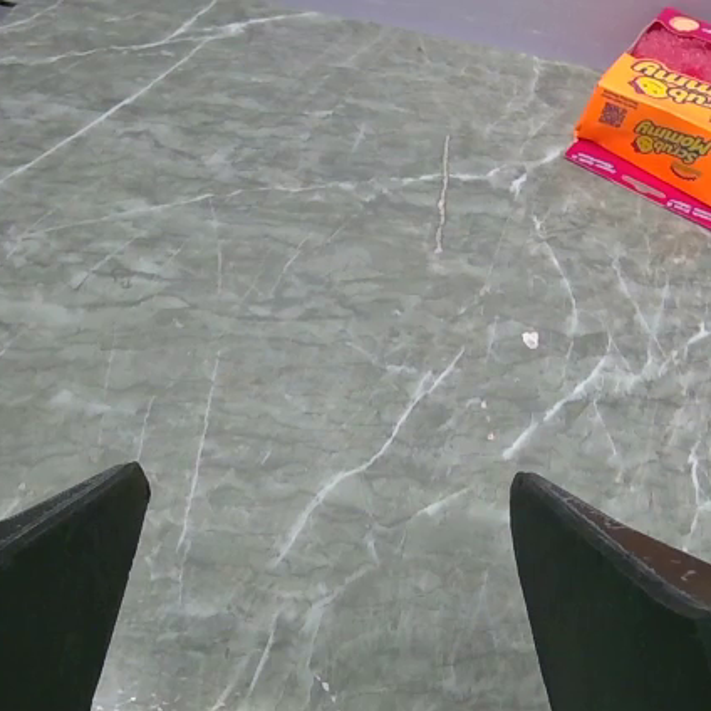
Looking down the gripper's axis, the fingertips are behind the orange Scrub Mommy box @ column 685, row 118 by 0.28 m.
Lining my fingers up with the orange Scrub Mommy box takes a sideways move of 0.19 m to the right.
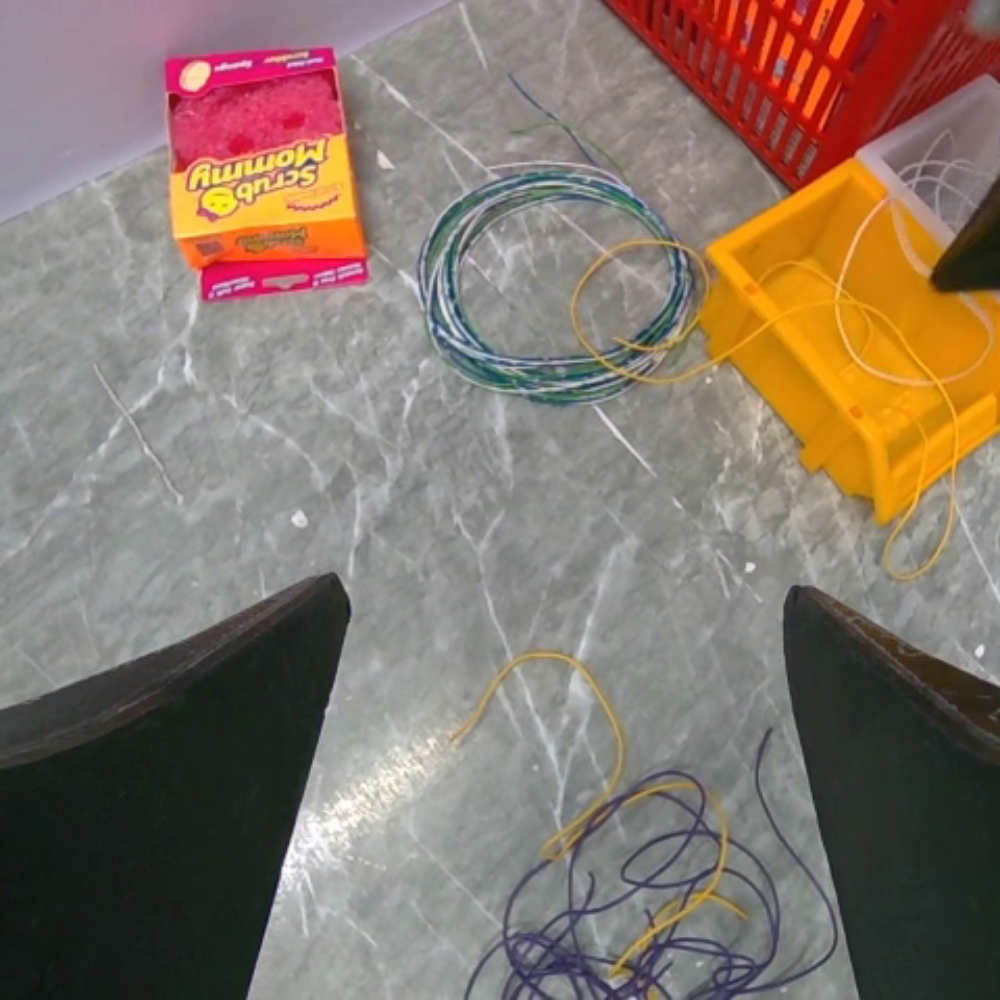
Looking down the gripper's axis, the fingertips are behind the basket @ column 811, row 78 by 0.41 m.
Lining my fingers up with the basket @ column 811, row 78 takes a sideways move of 0.13 m to the right.
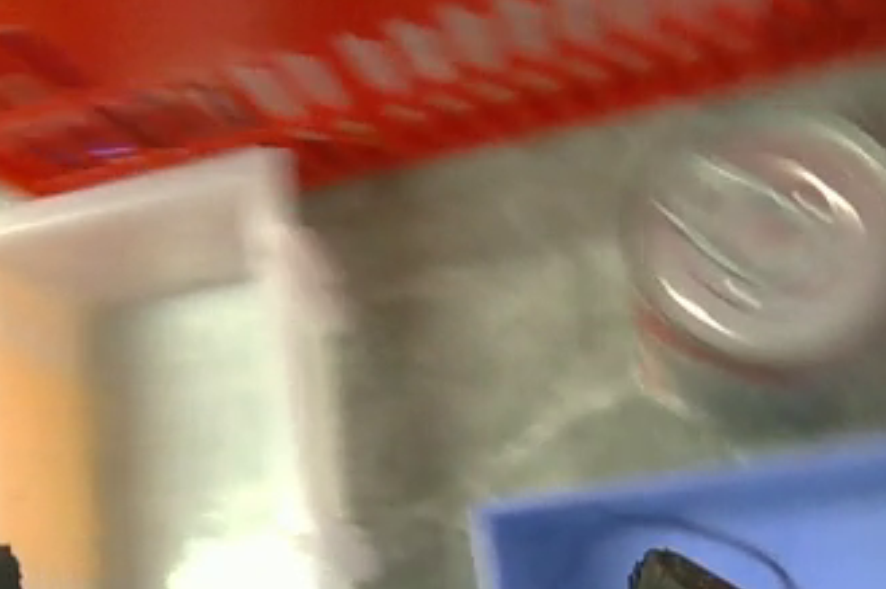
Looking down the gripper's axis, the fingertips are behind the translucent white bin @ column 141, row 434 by 0.18 m.
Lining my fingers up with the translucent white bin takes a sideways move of 0.08 m to the left.
